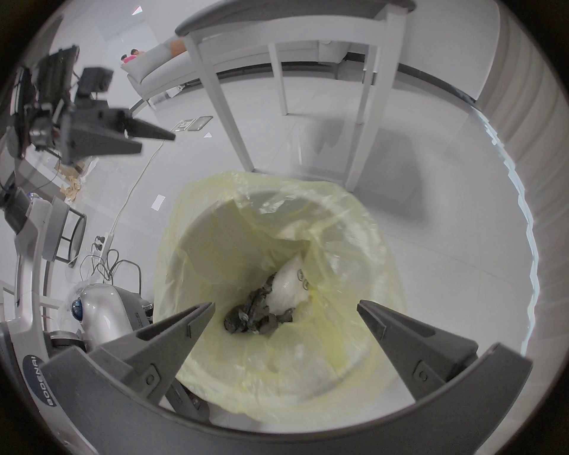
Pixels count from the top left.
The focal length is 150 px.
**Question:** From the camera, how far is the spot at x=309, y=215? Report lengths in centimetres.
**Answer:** It's roughly 16 centimetres from the lens.

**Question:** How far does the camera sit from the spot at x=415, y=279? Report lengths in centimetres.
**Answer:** The spot at x=415, y=279 sits about 30 centimetres away.

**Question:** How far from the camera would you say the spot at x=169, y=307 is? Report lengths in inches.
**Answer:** It's about 5 inches away.

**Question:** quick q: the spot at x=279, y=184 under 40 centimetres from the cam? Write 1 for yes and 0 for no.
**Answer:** 1

